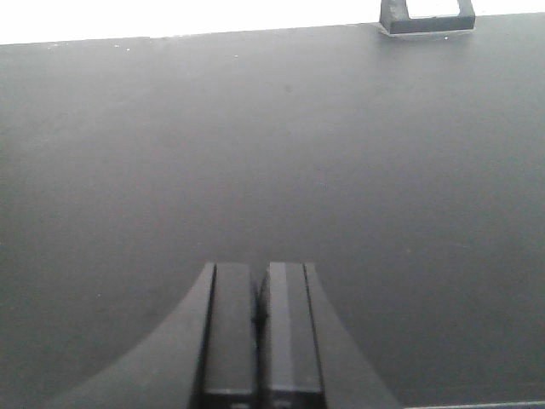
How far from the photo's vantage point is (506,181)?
0.374m

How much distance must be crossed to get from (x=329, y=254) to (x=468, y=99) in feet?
1.062

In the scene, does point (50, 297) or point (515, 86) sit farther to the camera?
point (515, 86)

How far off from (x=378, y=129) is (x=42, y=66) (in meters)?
0.575

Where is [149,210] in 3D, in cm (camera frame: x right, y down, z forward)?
(-9.9, 2.2, 36.8)

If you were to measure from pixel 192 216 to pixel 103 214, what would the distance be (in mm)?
78

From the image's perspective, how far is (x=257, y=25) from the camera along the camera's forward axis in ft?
2.869

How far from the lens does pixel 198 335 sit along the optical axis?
0.273ft

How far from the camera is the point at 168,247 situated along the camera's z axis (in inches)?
12.84

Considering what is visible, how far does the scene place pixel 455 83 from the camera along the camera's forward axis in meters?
0.553

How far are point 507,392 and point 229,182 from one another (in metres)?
0.263

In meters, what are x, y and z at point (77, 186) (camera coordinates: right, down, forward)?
(-0.179, 0.001, 0.408)

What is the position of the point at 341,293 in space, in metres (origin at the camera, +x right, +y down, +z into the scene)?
(0.051, 0.071, 0.276)

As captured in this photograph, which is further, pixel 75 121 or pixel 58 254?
pixel 75 121

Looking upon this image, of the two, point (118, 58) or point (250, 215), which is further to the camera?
point (118, 58)

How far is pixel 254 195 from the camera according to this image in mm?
379

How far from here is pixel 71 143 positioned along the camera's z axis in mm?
484

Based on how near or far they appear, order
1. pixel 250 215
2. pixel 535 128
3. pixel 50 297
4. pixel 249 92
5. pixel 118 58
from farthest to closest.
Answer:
pixel 118 58 > pixel 249 92 > pixel 535 128 > pixel 250 215 > pixel 50 297

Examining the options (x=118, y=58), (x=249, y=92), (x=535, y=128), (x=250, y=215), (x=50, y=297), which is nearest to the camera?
(x=50, y=297)

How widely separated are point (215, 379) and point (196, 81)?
592 mm

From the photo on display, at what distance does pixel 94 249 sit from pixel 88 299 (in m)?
0.051

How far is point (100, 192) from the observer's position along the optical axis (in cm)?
39.6

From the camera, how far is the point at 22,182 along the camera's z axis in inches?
16.44
